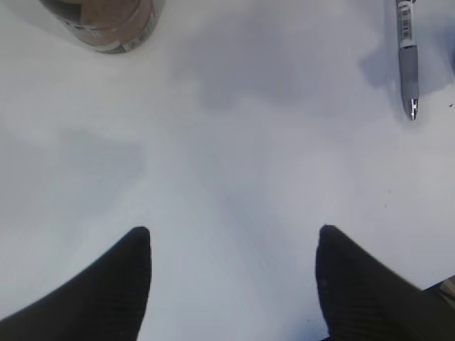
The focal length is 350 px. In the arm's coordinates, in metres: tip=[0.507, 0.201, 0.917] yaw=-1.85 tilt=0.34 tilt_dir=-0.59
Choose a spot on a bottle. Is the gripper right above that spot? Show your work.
Bottle: at (112, 26)
Going straight down, the gripper lands at: (210, 193)
Error right in the picture ≈ -0.057 m
Error up in the picture ≈ 0.101 m
Picture right, in the arm's axes = (cos(yaw), sin(yaw)) = (cos(-1.85), sin(-1.85)) = (-0.276, -0.961)
Picture up, in the arm's axes = (-sin(yaw), cos(yaw)) = (0.961, -0.276)
Move = error right × picture right + error up × picture up = -0.057 × (-0.276, -0.961) + 0.101 × (0.961, -0.276) = (0.113, 0.027) m
New position = tip + move = (0.507, 0.201) + (0.113, 0.027) = (0.620, 0.228) m
Length of the move = √(0.113² + 0.027²) = 0.116 m
Lined up (within 0.02 m)? 0.116 ≥ 0.02, so no
